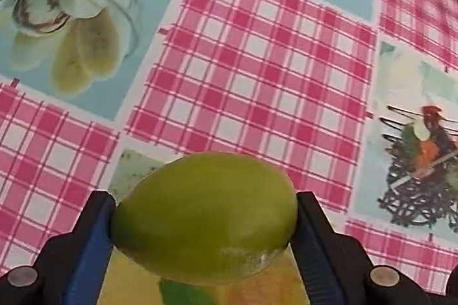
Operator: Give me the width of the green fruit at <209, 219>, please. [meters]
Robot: 0.050 m
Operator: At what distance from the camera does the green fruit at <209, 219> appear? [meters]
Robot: 0.097 m
